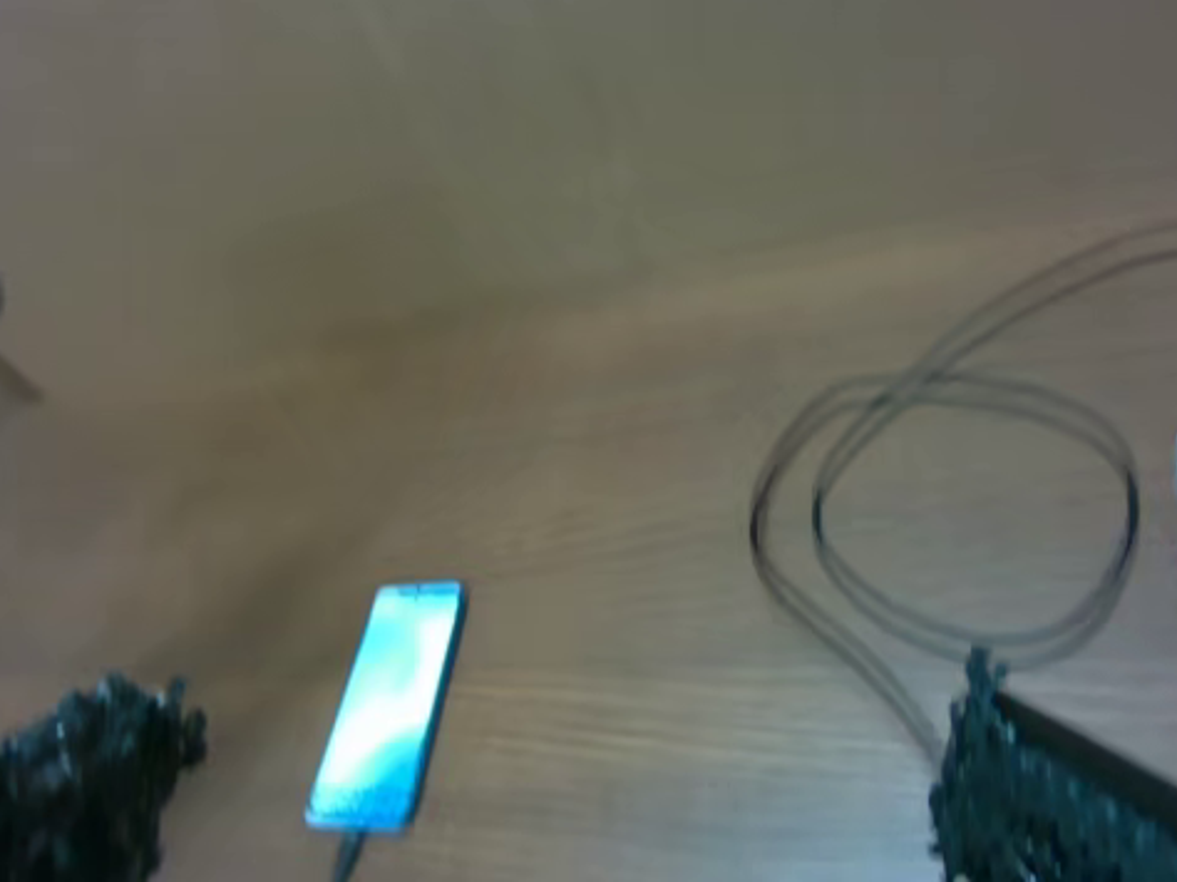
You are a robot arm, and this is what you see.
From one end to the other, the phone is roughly 16.6 cm.
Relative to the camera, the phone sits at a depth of 50.8 cm.
